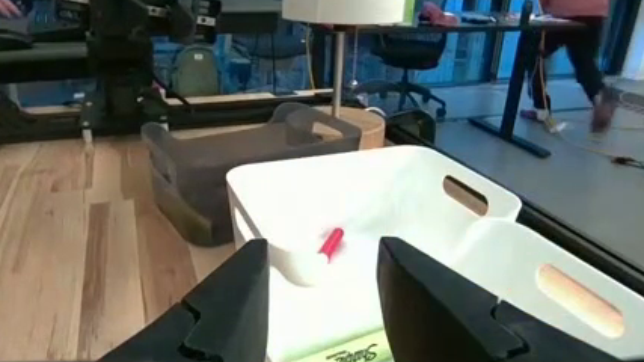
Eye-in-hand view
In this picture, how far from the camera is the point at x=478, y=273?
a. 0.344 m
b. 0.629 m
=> a. 0.344 m
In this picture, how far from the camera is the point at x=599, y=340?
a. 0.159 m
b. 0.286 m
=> b. 0.286 m
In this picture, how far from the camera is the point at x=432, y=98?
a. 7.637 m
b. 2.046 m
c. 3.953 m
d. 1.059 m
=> c. 3.953 m
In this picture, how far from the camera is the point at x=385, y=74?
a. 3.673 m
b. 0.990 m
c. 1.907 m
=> a. 3.673 m
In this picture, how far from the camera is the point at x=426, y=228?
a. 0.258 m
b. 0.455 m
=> b. 0.455 m
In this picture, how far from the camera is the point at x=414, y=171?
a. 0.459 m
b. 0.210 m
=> a. 0.459 m
